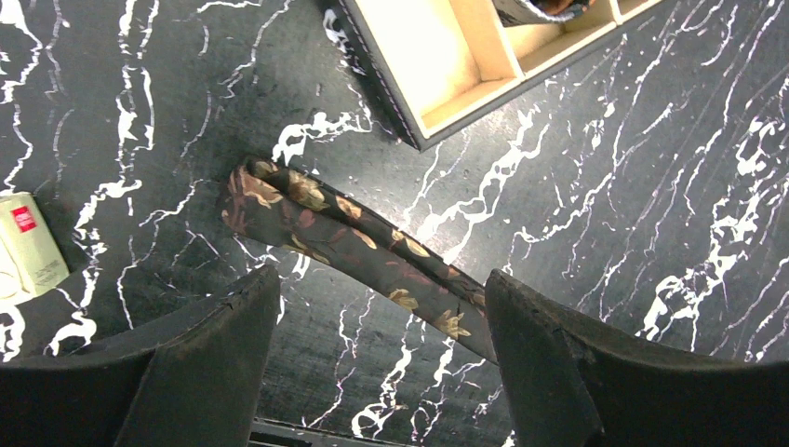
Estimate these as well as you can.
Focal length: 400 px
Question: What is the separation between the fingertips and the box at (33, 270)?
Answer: approx 20.1 centimetres

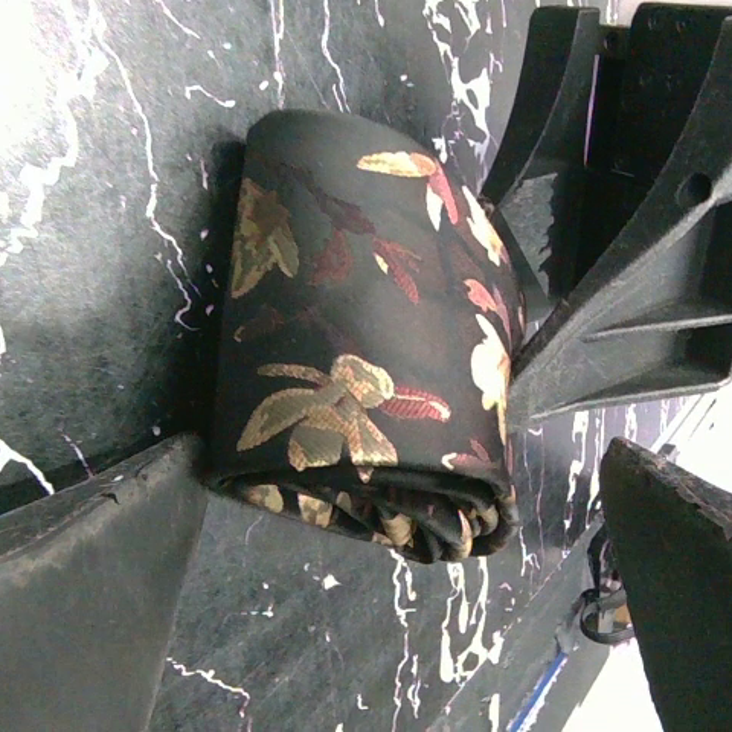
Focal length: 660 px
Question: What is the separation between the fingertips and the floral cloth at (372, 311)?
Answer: approx 3.4 centimetres

